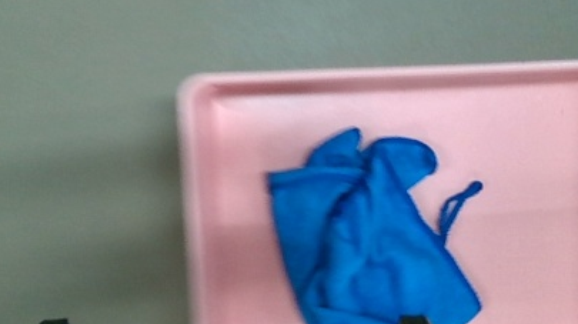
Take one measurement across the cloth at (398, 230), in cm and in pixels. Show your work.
Actual span ≈ 16.0 cm
Opposite edges: (294, 289), (481, 185)
Span in pixels = √((481 - 294)² + (289 - 185)²) = 214 px
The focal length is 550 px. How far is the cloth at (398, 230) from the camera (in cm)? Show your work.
Depth = focal length · actual span / span in pixels = 550 · 16.0 / 214 = 41.1 cm
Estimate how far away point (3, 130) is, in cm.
40.4
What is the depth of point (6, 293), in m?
0.415
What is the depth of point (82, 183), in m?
0.409
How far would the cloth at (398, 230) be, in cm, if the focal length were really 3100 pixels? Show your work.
Depth = focal length · actual span / span in pixels = 3100 · 16.0 / 214 = 231.8 cm
